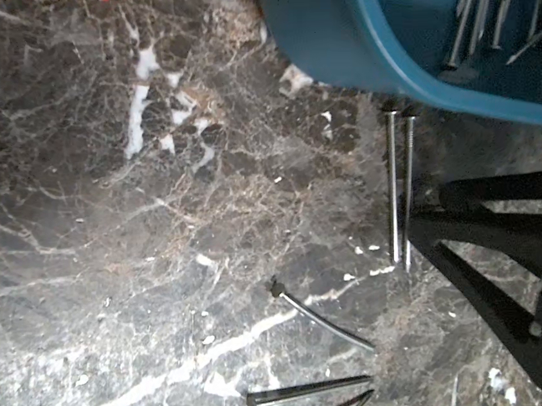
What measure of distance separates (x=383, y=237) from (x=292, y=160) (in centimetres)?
6.6

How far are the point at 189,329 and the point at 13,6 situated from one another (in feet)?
0.432

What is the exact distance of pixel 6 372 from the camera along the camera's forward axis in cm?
14.1

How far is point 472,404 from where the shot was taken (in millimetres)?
291

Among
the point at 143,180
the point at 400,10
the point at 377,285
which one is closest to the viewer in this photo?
the point at 143,180

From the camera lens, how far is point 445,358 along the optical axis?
0.271m

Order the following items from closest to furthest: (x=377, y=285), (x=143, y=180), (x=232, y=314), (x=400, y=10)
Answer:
1. (x=143, y=180)
2. (x=232, y=314)
3. (x=400, y=10)
4. (x=377, y=285)

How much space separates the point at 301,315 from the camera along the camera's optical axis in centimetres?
21.1

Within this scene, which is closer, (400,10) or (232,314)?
(232,314)

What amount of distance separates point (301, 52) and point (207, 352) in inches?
4.73

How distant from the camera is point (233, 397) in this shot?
0.197 metres

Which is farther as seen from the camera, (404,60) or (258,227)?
(258,227)

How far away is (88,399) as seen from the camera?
0.523 feet

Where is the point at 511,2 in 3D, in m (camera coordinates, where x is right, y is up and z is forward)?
(0.117, 0.095, 0.250)

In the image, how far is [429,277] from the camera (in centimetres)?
25.4

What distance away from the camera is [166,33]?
0.157 m

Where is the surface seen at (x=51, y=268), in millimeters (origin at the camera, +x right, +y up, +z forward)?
(-80, -23, 145)

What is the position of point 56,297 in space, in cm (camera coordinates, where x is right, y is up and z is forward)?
(-7.9, -3.3, 14.7)

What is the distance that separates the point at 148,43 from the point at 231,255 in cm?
8.7

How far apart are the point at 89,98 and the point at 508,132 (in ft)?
0.746

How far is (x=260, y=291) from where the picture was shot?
0.196 meters

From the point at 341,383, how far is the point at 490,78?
16.3 cm

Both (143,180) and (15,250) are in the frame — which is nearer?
(15,250)
